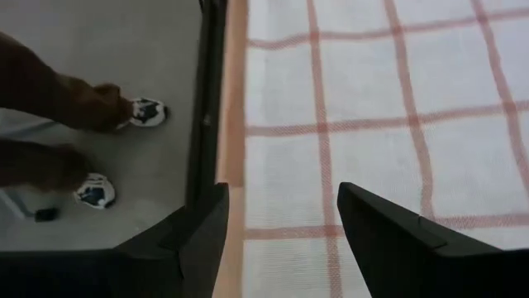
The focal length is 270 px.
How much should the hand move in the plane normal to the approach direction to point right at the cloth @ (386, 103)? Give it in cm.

right by 7.2 and up by 2.2

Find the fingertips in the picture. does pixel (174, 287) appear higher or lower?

lower

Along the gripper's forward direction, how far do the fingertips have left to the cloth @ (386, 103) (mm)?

83

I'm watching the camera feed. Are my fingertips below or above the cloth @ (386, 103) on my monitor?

below

